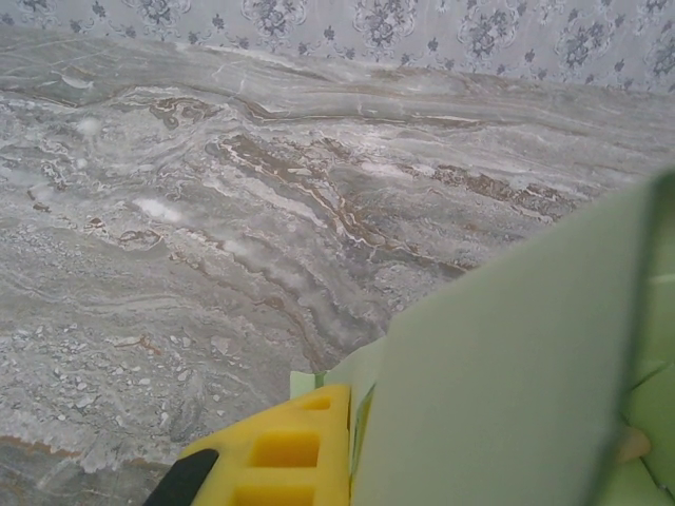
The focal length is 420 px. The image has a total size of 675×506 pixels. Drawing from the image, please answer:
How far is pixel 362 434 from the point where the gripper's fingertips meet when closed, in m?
0.027

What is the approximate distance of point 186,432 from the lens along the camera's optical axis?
165 millimetres

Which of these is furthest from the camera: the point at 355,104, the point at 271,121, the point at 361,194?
the point at 355,104

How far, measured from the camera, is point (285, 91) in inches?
14.60

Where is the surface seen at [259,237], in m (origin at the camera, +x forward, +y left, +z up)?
(0.243, 0.048, 0.009)

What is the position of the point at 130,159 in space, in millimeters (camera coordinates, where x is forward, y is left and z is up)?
(278, 144, 64)

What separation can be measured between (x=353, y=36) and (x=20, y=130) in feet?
1.055

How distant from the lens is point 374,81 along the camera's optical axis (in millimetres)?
408

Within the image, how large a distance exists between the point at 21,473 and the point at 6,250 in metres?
0.121

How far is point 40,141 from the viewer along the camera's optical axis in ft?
0.916

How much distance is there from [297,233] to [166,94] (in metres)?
0.194

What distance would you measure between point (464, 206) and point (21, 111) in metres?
0.329

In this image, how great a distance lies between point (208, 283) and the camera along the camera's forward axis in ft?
0.710

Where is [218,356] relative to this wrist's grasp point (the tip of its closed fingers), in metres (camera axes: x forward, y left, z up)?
(0.096, 0.058, -0.012)

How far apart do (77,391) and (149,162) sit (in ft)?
0.530

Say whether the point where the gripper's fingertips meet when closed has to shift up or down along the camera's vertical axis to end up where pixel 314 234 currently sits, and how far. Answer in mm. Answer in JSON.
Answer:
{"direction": "up", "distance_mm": 47}

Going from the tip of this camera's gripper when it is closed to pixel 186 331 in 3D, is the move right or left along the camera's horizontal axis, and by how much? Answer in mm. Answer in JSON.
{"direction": "left", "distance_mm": 75}

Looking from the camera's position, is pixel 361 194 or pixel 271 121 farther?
pixel 271 121

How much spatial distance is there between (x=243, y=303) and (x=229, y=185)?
0.317 feet

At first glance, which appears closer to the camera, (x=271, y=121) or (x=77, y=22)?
(x=271, y=121)

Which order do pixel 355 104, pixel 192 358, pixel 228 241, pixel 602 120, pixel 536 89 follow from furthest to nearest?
pixel 536 89 → pixel 602 120 → pixel 355 104 → pixel 228 241 → pixel 192 358

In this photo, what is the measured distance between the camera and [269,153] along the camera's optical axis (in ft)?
0.994

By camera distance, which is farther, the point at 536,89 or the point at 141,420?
the point at 536,89

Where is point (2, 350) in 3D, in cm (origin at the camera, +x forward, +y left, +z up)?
(17.8, 14.8, -4.2)

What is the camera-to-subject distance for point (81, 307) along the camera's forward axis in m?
0.197

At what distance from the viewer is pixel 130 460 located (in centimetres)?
15.5

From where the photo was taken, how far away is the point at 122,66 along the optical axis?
366 millimetres
